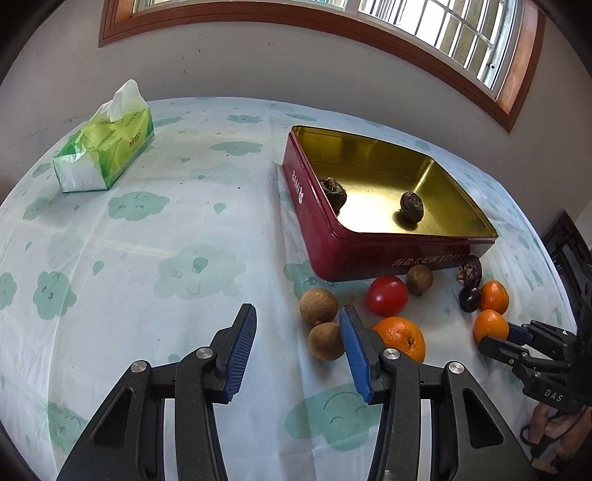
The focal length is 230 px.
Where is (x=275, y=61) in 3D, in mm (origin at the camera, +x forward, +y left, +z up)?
(451, 58, 508)

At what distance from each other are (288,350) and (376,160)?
0.917ft

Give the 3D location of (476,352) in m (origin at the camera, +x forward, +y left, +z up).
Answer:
(0.148, -0.168, -0.096)

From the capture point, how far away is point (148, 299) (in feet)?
0.420

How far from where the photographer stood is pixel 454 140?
628 mm

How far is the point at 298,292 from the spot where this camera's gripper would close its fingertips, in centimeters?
2.9

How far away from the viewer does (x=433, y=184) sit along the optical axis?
30.5 centimetres

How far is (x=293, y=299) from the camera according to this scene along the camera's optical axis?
0.155 metres

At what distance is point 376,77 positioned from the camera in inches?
19.20

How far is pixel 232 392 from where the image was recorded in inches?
2.80

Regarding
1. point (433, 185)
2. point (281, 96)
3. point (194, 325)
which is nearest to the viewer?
point (194, 325)

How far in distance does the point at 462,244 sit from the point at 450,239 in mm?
30

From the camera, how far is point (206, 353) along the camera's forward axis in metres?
0.079

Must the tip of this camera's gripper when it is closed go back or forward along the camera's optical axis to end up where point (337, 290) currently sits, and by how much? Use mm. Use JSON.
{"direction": "forward", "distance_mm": 37}

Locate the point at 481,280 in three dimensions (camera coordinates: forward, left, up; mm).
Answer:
(213, -230, -37)

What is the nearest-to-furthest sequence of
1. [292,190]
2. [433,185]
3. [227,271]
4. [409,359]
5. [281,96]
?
[409,359]
[227,271]
[292,190]
[433,185]
[281,96]

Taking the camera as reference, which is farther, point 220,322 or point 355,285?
point 355,285

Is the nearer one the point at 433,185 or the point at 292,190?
the point at 292,190

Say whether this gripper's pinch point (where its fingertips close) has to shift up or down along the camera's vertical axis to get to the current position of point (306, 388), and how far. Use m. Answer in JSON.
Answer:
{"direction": "down", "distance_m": 0.046}

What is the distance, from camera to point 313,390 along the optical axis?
0.117 metres

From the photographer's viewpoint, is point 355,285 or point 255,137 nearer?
point 355,285

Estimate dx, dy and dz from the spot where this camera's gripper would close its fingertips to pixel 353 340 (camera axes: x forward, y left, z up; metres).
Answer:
(-0.041, -0.024, -0.004)

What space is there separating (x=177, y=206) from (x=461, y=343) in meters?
0.288

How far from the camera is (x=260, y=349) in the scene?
0.417 ft

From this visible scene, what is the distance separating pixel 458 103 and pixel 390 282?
81.2cm

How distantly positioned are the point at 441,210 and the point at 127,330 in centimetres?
39.0

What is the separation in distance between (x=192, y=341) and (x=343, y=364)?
0.312 ft
